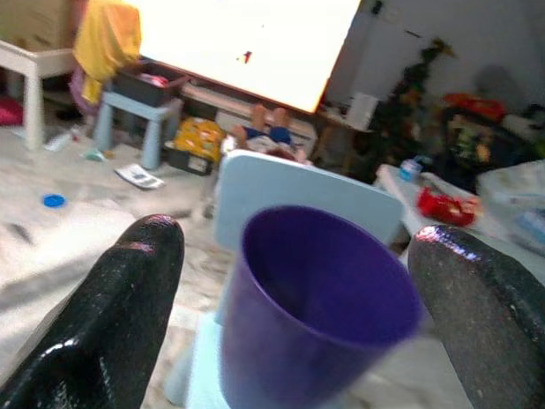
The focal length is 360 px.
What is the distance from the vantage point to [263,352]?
456mm

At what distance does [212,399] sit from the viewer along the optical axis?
0.59m

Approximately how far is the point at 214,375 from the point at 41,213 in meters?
0.92

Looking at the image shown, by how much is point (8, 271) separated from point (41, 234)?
0.17 meters

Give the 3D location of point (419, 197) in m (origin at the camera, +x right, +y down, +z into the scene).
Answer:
(0.475, -0.021, 1.155)

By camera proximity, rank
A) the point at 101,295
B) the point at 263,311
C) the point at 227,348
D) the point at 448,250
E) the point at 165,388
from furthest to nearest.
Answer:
the point at 165,388 > the point at 227,348 > the point at 263,311 > the point at 448,250 > the point at 101,295

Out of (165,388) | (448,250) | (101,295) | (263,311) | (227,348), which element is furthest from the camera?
(165,388)

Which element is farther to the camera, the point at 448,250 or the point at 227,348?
the point at 227,348

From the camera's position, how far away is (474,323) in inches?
2.91

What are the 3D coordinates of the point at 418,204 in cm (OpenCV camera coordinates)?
(46.9, -0.1, 114.9)

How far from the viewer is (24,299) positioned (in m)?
0.93

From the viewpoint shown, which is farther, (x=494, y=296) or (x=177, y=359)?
(x=177, y=359)

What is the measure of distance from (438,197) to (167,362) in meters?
0.92

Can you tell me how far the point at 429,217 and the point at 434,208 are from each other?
0.03m

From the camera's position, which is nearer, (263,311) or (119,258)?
(119,258)

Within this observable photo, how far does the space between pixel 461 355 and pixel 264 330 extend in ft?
1.26

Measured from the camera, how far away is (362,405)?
0.98 meters

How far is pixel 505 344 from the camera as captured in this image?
0.07 m

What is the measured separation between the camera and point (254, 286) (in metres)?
0.43

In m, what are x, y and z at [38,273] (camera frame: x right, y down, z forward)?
(-0.659, 0.195, 1.001)

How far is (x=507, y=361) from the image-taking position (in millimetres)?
64

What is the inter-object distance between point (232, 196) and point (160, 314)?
568 millimetres

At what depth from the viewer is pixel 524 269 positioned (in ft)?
0.24
